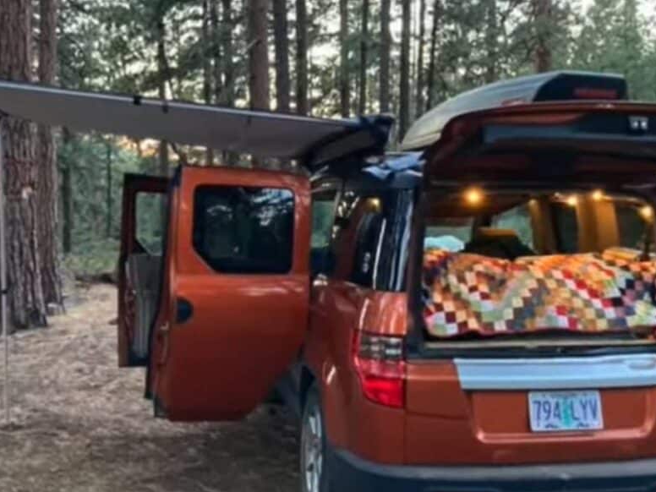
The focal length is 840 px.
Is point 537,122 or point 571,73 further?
point 571,73

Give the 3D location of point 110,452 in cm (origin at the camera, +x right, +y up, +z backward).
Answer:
(-132, -125, -507)

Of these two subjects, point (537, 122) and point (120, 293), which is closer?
point (537, 122)

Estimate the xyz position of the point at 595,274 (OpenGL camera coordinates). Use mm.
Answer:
(1185, -126, -3705)

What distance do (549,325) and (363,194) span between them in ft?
3.44

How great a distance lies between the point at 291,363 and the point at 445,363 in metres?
1.23

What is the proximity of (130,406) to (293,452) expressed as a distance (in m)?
1.60

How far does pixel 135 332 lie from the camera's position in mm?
5681

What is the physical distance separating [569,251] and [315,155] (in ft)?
5.88

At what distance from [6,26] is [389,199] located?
6.66m

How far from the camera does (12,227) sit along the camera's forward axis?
8870mm

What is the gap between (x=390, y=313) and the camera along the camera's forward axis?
3.29m

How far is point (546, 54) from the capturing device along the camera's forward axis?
49.3 feet

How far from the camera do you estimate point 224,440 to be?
5378mm

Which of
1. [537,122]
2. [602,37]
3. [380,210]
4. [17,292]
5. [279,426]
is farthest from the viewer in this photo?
[602,37]

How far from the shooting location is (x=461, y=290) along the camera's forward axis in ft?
11.6

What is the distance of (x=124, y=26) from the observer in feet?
67.5

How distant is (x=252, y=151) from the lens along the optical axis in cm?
614

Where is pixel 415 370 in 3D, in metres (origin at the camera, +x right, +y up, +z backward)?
(0.34, -0.48, -3.24)

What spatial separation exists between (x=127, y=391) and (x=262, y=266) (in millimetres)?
2826

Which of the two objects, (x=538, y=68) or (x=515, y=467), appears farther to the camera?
(x=538, y=68)

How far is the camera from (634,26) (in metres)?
35.0

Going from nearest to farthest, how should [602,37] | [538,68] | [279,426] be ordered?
[279,426], [538,68], [602,37]
